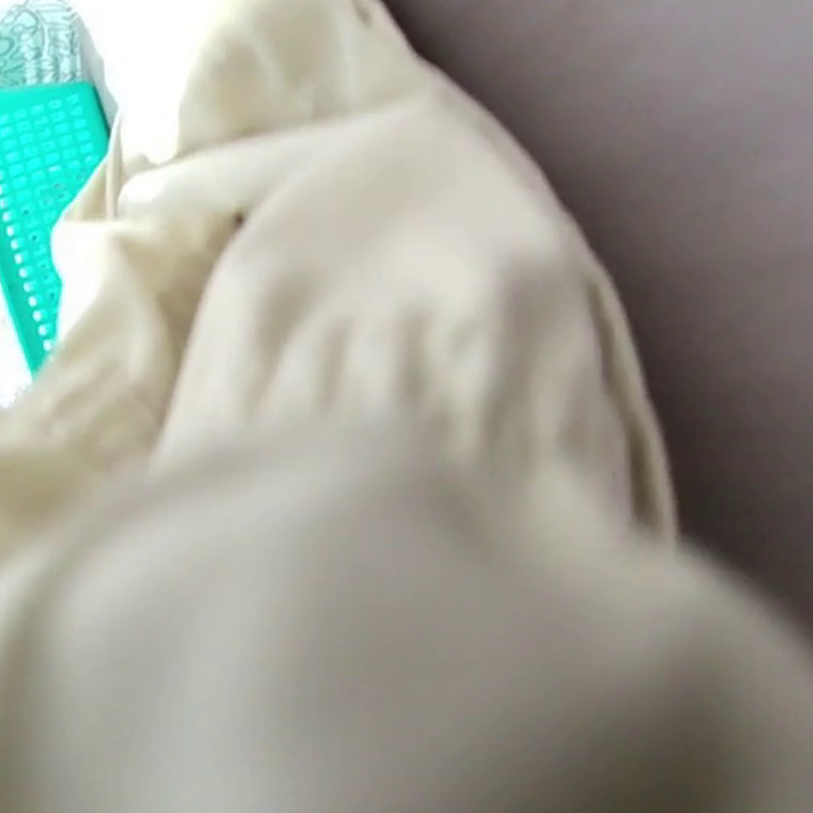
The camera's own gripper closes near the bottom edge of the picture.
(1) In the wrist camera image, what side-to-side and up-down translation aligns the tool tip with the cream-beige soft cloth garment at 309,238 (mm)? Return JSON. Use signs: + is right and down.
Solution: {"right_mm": -5, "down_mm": -72}
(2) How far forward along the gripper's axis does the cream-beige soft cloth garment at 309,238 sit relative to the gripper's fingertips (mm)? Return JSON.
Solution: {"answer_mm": 20}
